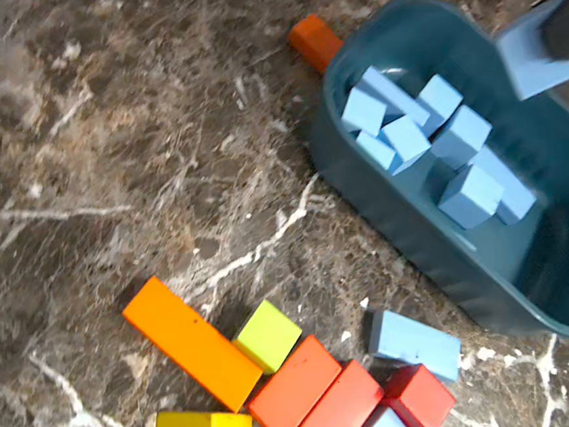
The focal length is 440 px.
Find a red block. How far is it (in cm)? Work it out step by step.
Location: (417, 395)
Edge pixels: (400, 417), (440, 382)
Span in the image = √((440 − 400)² + (417 − 382)²) = 53 px
Actual span ≈ 3.3 cm
Depth = focal length × actual span / span in the image = 440 × 3.3 / 53 = 27.4 cm
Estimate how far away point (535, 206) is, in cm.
37.9
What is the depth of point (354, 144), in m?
0.274
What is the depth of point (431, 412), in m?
0.271
